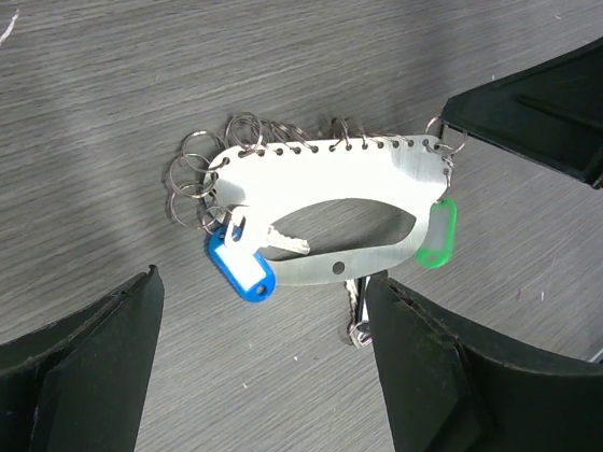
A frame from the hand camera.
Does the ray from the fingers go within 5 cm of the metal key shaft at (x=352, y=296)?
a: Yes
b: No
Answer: b
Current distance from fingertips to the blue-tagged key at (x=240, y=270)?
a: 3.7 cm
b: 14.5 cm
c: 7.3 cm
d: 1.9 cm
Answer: c
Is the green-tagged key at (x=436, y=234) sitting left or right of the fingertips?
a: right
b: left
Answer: a
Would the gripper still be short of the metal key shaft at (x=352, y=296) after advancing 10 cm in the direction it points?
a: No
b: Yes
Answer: a
